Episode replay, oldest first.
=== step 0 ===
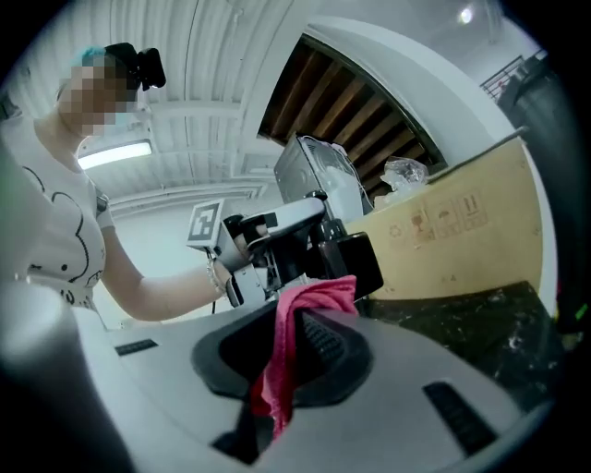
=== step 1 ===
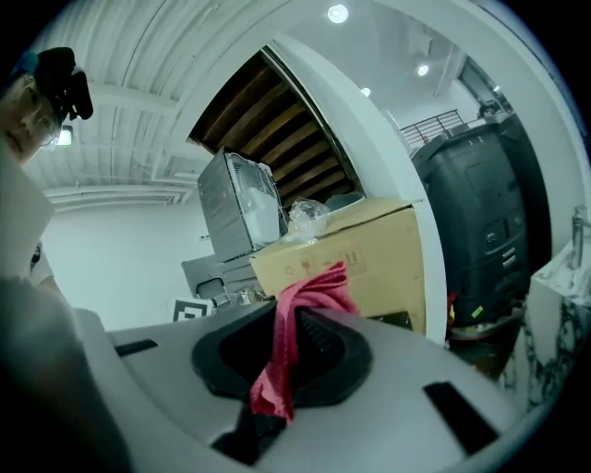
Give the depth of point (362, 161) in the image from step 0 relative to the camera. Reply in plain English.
Maybe 67.5 inches.

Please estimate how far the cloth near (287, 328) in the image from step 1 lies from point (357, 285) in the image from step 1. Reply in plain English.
Straight line: 11.4 inches.

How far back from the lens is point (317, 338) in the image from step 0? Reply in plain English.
Maybe 2.9 inches.

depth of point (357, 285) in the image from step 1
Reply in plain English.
It's about 12.5 inches away.

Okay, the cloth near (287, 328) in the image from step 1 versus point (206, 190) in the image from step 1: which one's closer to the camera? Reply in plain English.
The cloth near (287, 328) in the image from step 1.

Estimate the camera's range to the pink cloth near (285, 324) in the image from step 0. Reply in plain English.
Depth: 3.7 inches.

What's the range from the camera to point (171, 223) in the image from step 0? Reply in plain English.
The camera is 76.9 inches from point (171, 223) in the image from step 0.

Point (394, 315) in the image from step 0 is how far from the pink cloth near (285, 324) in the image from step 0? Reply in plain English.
approx 13.3 inches

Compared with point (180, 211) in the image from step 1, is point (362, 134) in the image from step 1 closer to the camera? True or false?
true

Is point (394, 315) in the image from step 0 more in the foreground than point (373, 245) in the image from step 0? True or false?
true

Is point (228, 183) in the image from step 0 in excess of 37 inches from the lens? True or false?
true

